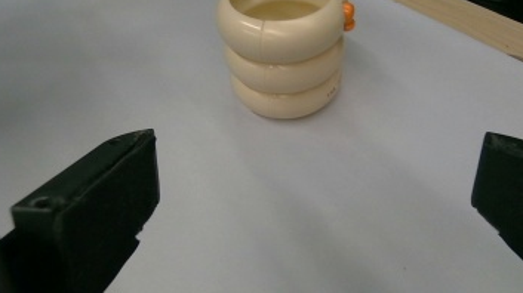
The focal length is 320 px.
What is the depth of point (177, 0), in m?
0.43
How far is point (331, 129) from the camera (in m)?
0.28
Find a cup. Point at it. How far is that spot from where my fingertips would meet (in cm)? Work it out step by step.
Where the fingertips would meet: pixel (308, 134), depth ≈ 11.2 cm
Cup: pixel (283, 42), depth ≈ 21.9 cm
Forward = object depth − fingertip depth = 21.9 − 11.2 = 10.7 cm
Right of the fingertips ≈ -0.8 cm
Down from the fingertips ≈ -5.6 cm
Distance = √(forward² + right² + down²) = √(10.7² + (-0.8)² + (-5.6)²) = 12.1 cm
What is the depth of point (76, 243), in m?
0.06
